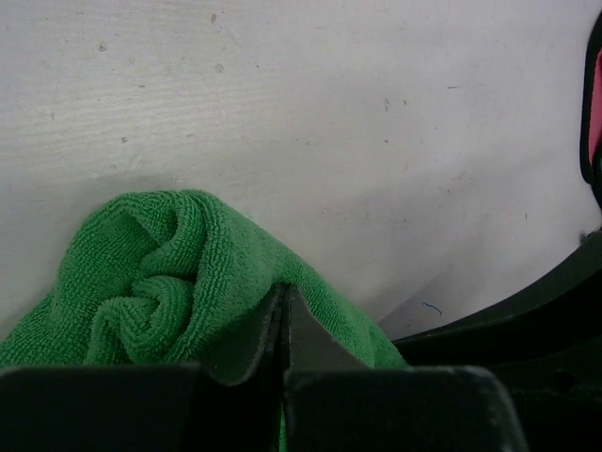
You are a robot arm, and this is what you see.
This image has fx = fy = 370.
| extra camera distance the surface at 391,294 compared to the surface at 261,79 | 60mm. |
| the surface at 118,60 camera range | 127mm. |
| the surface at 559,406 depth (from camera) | 132mm. |
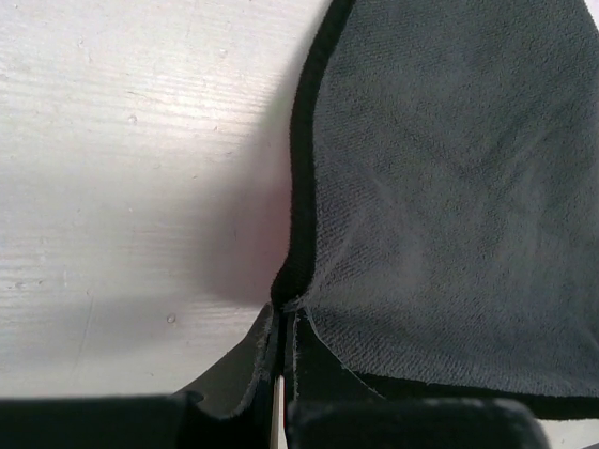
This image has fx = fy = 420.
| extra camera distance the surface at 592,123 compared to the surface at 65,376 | 115mm. |
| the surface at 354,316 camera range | 214mm. |
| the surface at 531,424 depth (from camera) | 32mm. |
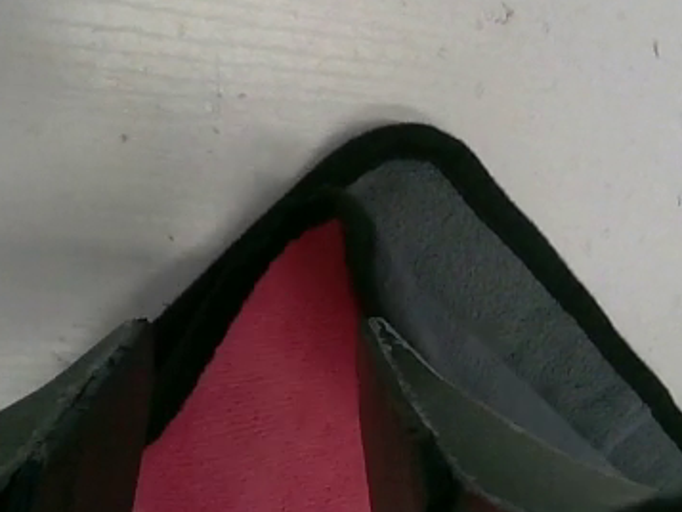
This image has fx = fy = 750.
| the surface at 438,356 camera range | 221mm. |
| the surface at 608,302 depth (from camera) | 256mm. |
